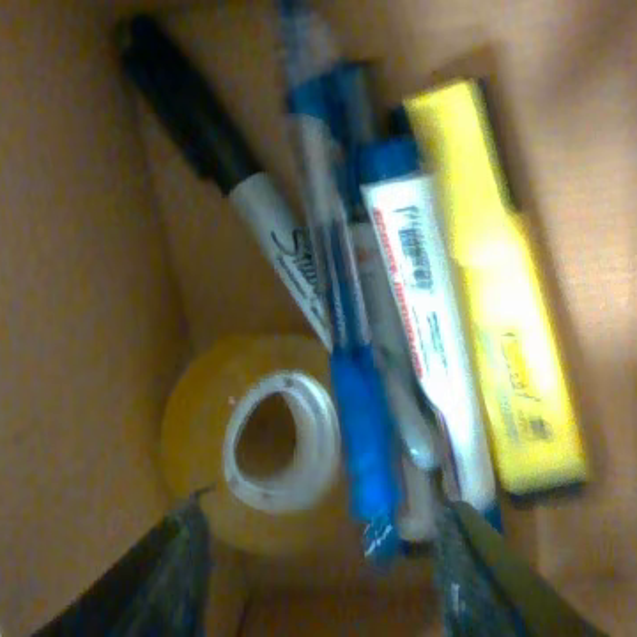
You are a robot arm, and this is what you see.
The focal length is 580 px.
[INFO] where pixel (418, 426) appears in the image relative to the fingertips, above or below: above
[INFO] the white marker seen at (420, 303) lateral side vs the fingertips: right
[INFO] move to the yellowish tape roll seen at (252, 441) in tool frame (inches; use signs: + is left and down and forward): [+0.8, +0.8, +2.0]
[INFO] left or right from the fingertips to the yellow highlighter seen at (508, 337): right
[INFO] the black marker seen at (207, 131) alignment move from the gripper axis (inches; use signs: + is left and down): [+1.2, -2.1]
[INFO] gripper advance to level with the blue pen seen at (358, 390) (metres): 0.050
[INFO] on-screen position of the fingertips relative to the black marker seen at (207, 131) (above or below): below
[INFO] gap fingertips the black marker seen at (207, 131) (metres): 0.102
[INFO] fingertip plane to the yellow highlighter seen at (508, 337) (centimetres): 6.2
